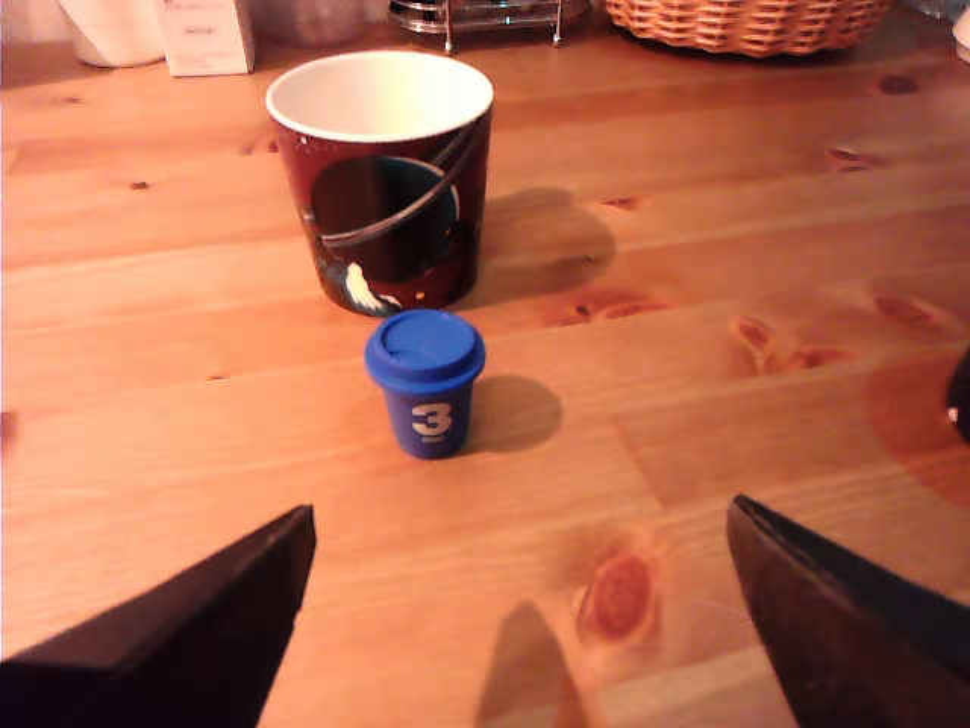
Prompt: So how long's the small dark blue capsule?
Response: It measures roughly 4.8 cm.

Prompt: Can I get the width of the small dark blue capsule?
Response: 2.8 cm wide.

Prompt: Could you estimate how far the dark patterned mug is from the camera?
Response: Around 23.3 cm.

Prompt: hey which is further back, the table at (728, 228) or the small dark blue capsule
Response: The table is further away.

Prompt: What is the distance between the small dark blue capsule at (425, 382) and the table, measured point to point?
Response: Best guess: 20.8 cm.

